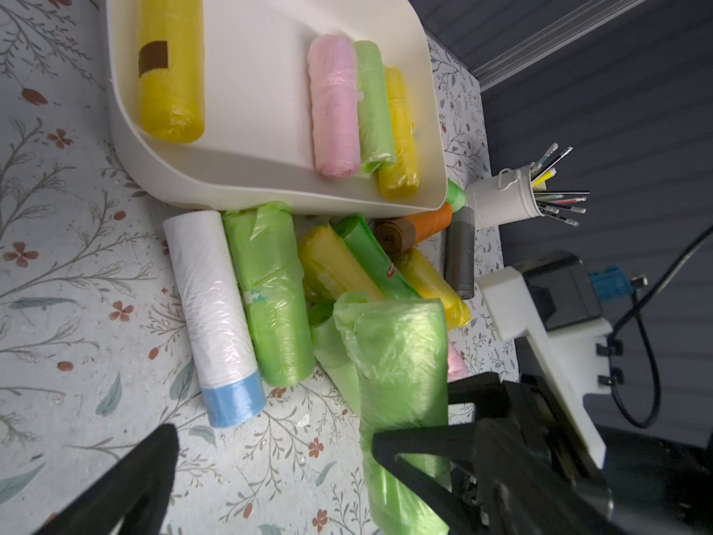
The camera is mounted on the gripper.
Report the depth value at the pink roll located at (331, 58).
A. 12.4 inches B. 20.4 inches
A.

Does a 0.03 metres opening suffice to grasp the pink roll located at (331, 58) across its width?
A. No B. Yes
A.

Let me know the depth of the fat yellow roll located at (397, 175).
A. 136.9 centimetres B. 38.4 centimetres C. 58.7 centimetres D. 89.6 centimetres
B.

